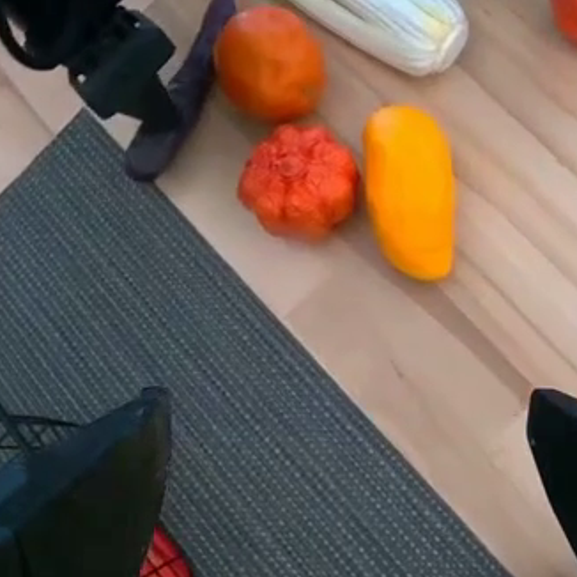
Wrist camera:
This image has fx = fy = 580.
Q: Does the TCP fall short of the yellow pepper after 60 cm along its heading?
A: No.
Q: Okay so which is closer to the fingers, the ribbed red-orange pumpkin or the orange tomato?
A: ribbed red-orange pumpkin
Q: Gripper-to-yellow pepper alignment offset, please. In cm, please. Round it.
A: 5 right / 0 up
